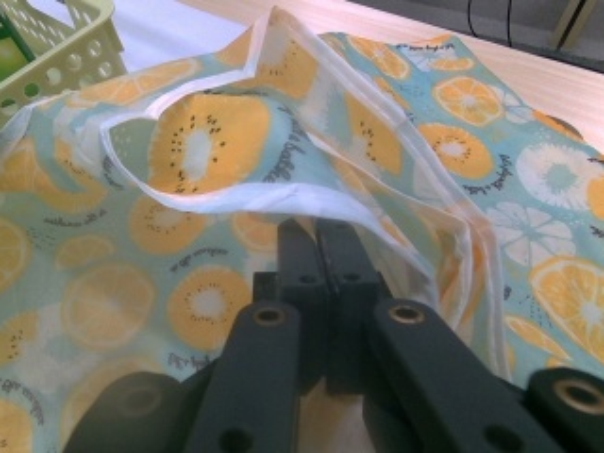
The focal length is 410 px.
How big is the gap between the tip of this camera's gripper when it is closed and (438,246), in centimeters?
7.9

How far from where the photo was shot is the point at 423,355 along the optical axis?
6.2 cm

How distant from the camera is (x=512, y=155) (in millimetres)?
246

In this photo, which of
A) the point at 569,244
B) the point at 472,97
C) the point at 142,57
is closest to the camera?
the point at 569,244

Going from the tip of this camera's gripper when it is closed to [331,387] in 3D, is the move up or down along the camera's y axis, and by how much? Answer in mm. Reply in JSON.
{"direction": "down", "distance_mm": 25}

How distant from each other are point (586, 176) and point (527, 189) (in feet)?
0.111

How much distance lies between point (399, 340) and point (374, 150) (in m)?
0.119

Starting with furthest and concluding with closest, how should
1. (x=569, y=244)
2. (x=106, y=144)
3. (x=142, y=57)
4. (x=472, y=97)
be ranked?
(x=142, y=57)
(x=472, y=97)
(x=569, y=244)
(x=106, y=144)

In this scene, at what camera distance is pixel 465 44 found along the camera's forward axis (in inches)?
13.44

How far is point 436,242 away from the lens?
0.170 metres

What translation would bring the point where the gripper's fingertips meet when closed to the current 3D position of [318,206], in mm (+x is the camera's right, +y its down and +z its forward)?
(3, -12, 2)

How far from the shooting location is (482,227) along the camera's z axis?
0.169m

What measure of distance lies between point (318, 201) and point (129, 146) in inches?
3.12

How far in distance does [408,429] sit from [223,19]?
1.246ft

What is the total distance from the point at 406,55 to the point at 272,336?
302 mm

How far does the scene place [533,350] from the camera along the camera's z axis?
185 mm

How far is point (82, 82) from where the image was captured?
0.789 feet

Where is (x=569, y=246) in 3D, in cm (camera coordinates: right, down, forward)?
(13.4, 1.0, 21.5)

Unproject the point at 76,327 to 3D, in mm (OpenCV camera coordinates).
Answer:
(-98, 44, 172)

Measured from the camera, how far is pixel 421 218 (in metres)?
0.169

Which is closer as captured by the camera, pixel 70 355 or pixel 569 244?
pixel 70 355

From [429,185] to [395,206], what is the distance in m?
0.017

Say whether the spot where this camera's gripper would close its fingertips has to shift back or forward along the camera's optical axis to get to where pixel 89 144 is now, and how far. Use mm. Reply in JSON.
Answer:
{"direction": "forward", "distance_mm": 39}

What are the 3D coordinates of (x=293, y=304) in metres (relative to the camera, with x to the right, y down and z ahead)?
(-0.002, 0.015, 0.079)

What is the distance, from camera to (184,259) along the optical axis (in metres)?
0.167

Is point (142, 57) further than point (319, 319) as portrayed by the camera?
Yes
